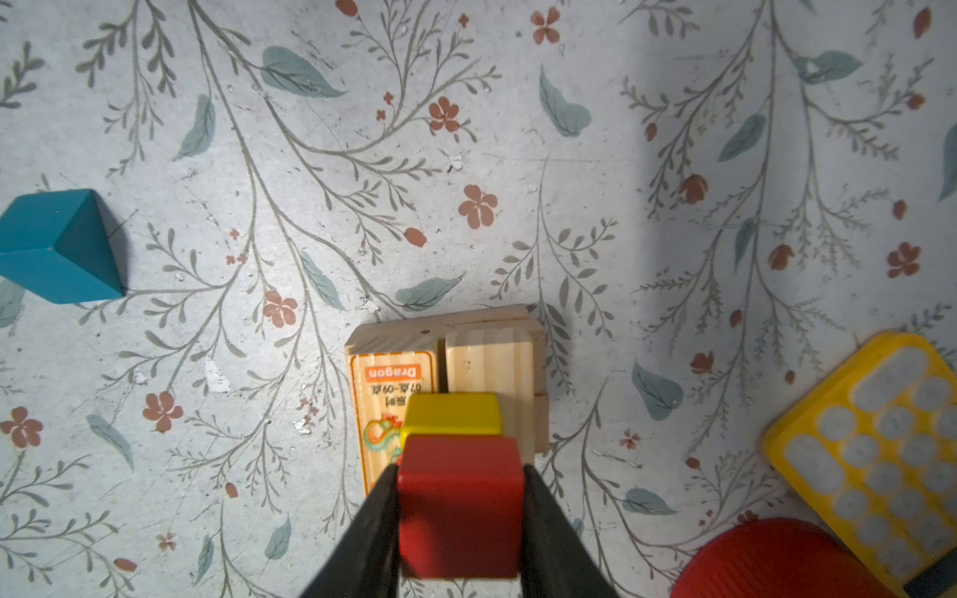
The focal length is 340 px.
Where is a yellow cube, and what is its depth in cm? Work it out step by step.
Pixel: (453, 414)
Opposite edges: (403, 422), (499, 408)
Size in the image = sqrt((499 - 403)^2 + (422 - 408)^2) = 97 px
Actual size ≈ 2.9 cm
Depth = focal length * actual size / size in the image = 340 * 2.9 / 97 = 10.2 cm
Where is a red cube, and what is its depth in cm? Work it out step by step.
Pixel: (460, 474)
Opposite edges: (399, 506), (522, 506)
Size in the image = 522 - 399 = 123 px
Actual size ≈ 3.0 cm
Depth = focal length * actual size / size in the image = 340 * 3.0 / 123 = 8.3 cm
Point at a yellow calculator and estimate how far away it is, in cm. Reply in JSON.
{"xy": [842, 464], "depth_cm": 16.4}
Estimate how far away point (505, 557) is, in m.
0.084
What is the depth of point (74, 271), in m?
0.128
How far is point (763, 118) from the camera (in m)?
0.140
